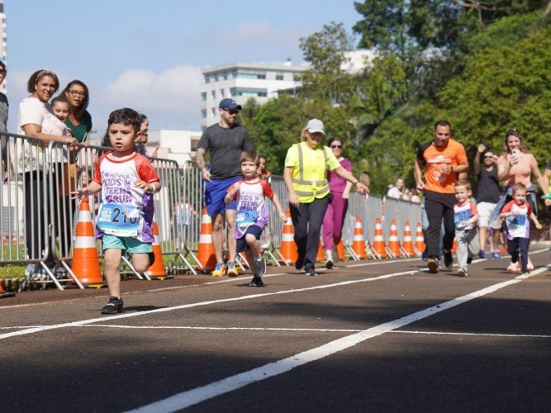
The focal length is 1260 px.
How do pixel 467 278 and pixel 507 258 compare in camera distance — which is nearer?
pixel 467 278

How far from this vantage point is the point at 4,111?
1296 cm

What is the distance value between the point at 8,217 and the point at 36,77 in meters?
1.62

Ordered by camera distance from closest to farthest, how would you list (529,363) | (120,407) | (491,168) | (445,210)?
(120,407) < (529,363) < (445,210) < (491,168)

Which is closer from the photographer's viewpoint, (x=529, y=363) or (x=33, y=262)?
(x=529, y=363)

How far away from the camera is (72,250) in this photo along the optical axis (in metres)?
13.8

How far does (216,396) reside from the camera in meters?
5.09

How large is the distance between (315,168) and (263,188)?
2169 millimetres

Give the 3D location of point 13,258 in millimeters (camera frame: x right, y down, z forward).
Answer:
(-2683, 537, 12948)

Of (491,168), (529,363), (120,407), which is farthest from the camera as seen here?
(491,168)

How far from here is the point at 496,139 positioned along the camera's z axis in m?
60.1

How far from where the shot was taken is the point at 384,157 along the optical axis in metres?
78.5

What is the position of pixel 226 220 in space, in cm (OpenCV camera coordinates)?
(-62, 17, 1611)

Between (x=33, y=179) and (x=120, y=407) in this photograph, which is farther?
(x=33, y=179)

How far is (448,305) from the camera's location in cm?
1007

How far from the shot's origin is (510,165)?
727 inches

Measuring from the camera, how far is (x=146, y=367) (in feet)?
19.5

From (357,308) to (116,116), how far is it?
2.33 metres

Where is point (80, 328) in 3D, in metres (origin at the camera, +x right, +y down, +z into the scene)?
(-1.22, 0.76, 7.88)

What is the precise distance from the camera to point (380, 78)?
7758 cm

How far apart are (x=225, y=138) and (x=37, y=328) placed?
842 cm

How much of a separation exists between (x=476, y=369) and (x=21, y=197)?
8.16 meters

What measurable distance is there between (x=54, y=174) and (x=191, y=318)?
18.0ft
